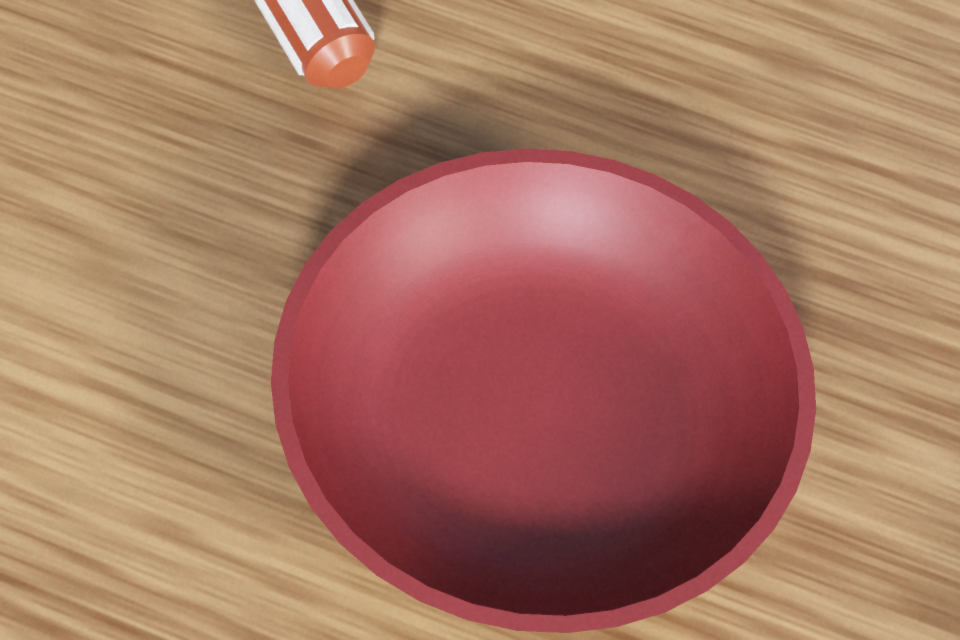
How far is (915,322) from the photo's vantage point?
0.387 metres

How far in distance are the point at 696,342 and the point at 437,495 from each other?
0.186 feet

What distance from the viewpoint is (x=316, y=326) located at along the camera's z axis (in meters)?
0.361

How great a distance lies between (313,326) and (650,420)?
0.209 feet

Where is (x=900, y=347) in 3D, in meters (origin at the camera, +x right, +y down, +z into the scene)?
(0.080, 0.005, 0.384)

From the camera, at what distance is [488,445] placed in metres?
0.364

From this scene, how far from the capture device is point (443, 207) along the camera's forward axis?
376mm

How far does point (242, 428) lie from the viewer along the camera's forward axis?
36.8 cm

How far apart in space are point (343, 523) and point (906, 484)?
106 millimetres

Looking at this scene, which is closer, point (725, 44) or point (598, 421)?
point (598, 421)

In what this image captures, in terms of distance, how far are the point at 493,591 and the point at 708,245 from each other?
7.8cm

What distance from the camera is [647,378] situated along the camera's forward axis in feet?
1.223

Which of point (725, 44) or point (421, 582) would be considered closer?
point (421, 582)

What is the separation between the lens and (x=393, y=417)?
14.40 inches

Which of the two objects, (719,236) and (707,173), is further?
(707,173)

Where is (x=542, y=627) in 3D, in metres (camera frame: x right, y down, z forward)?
(0.010, 0.050, 0.331)

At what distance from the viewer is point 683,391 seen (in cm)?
37.1
